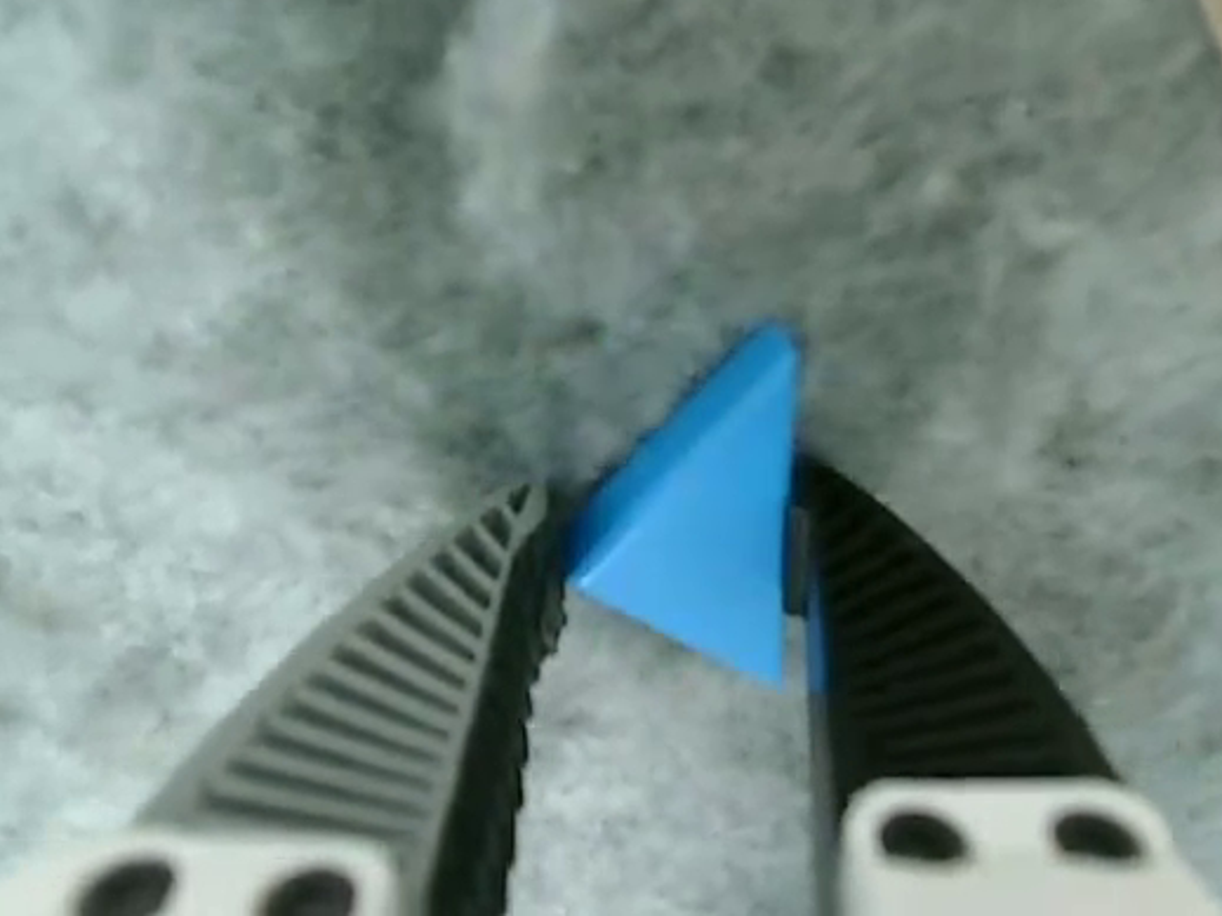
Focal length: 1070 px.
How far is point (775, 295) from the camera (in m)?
0.102
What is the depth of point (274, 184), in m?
0.090
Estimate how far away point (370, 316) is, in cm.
9.7
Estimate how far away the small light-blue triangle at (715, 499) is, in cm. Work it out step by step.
Actual size ≈ 2.1 cm
Opposite edges: (590, 493), (790, 504)
Size in the image = √((790 − 590)² + (504 − 493)²) = 200 px
Depth = focal length × actual size / size in the image = 1070 × 2.1 / 200 = 11.2 cm
